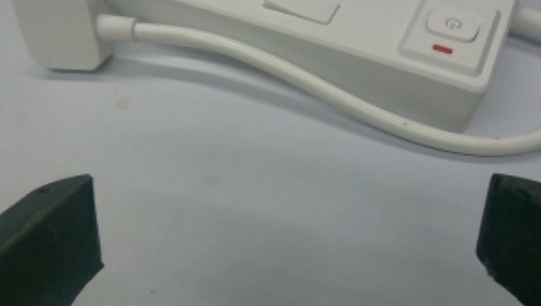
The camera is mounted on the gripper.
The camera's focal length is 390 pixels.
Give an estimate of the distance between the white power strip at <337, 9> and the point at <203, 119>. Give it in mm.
About 71 millimeters

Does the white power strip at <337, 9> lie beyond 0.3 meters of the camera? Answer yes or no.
No

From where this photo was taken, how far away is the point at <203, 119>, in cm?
About 16.4 centimeters

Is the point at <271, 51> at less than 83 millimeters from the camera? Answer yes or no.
No

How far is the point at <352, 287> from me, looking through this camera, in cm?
About 12.5 centimeters

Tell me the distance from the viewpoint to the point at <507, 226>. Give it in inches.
About 3.3 inches

